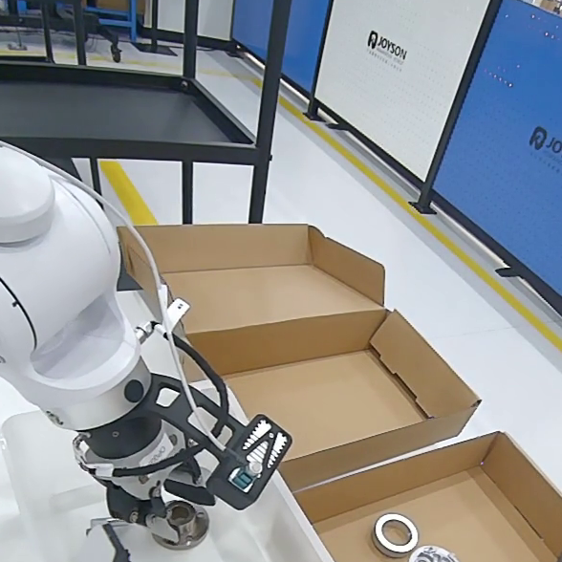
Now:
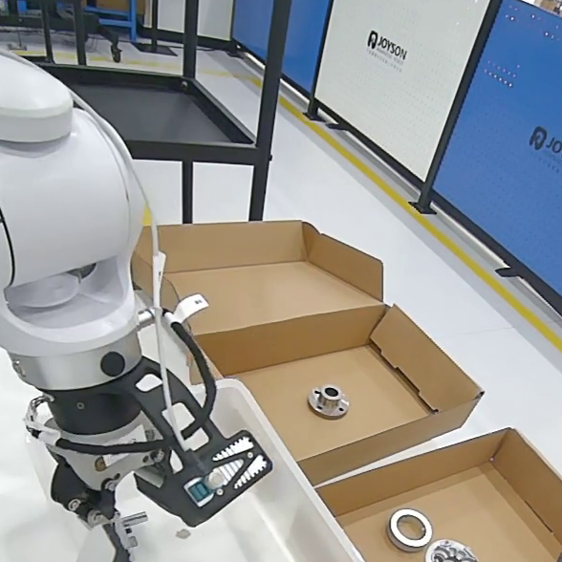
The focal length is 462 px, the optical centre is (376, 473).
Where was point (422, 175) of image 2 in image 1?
[422, 175]
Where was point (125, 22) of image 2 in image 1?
[125, 22]
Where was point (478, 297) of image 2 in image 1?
[477, 297]
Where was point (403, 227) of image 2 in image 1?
[403, 227]
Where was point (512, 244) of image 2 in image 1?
[512, 244]
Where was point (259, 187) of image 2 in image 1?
[259, 187]
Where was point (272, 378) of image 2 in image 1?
[269, 379]
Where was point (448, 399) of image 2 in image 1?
[445, 405]
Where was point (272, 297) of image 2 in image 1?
[271, 298]
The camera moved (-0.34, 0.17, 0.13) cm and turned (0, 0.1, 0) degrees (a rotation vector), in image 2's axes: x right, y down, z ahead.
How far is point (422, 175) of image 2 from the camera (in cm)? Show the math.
Match in image 1: (422, 175)
Lens distortion: too large to triangulate
Depth ≈ 225.9 cm
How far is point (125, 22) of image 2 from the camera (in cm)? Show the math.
Match in image 1: (125, 22)
Lens distortion: too large to triangulate
Depth ≈ 254.2 cm
